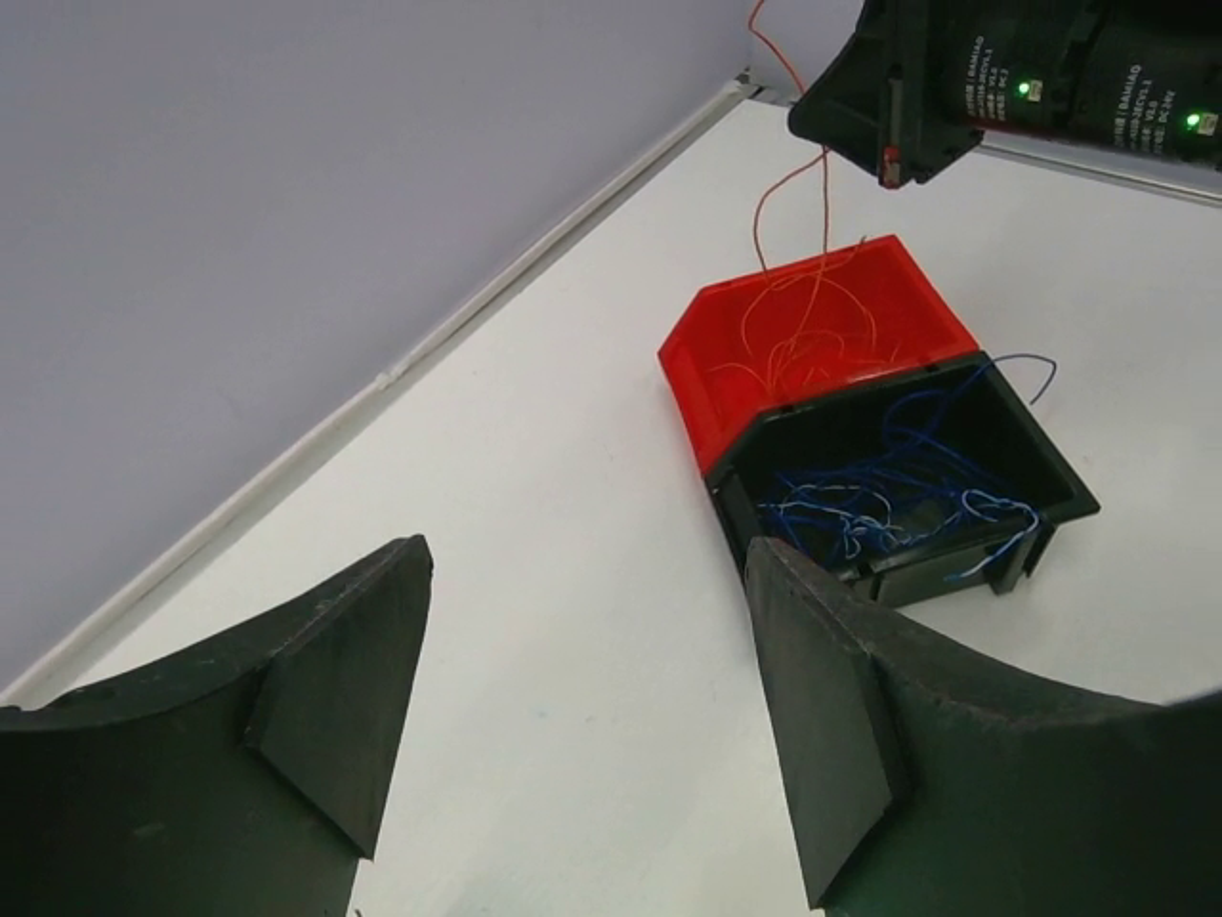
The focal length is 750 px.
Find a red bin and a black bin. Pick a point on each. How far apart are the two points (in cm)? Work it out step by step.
Red bin: pixel (709, 392), depth ≈ 52.5 cm
Black bin: pixel (1043, 478), depth ≈ 40.5 cm
Offset in the image plane ≈ 17.8 cm
Depth offset = 52.5 - 40.5 = 12.0 cm
Straight-line distance = √(offset in the image plane² + depth offset²) = √(17.8² + 12.0²) = 21.5 cm
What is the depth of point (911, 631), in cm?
9.4
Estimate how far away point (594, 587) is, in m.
0.49
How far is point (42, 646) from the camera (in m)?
0.54
